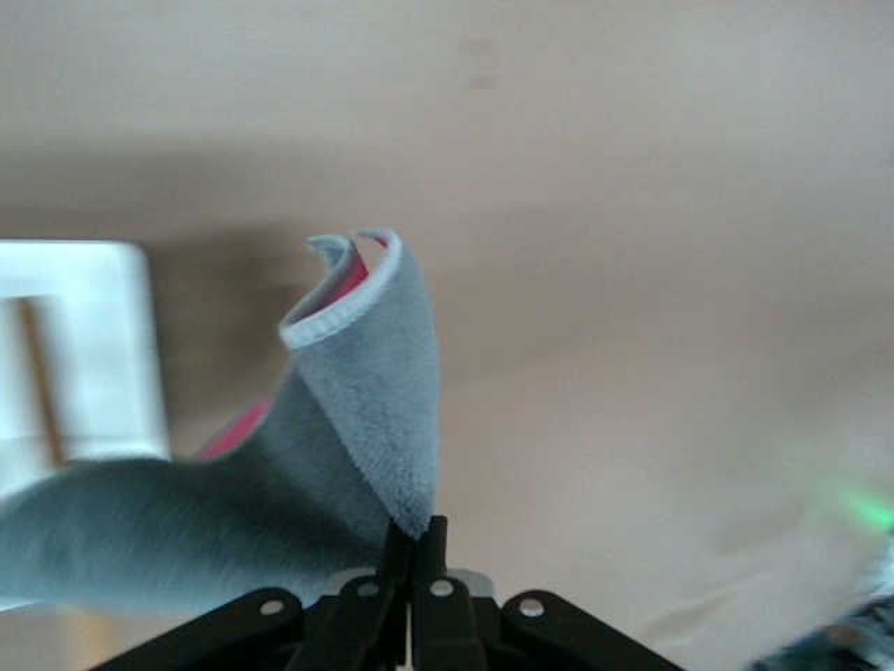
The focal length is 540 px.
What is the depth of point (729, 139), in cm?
44.6
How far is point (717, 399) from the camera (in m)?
0.583
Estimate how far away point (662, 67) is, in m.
0.393
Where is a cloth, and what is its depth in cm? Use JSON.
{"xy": [287, 506], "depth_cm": 15.2}
